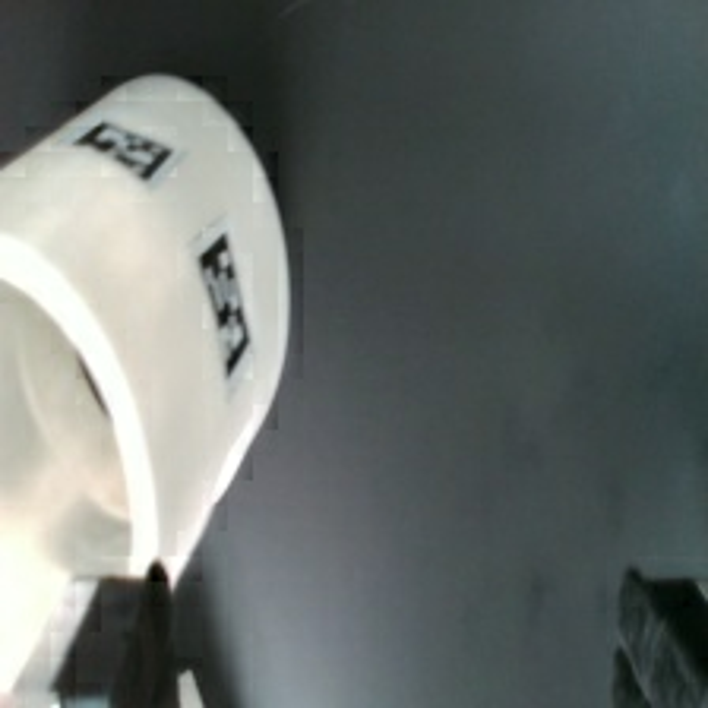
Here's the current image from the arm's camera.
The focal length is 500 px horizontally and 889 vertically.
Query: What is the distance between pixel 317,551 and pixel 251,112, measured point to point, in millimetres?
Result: Around 104 millimetres
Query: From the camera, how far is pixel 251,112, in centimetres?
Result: Around 18.4 centimetres
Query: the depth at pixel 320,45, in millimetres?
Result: Around 180 millimetres
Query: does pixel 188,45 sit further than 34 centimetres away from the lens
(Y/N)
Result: N
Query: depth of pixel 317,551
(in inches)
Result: Around 8.4 inches
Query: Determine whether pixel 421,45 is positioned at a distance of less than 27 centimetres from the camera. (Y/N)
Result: Y
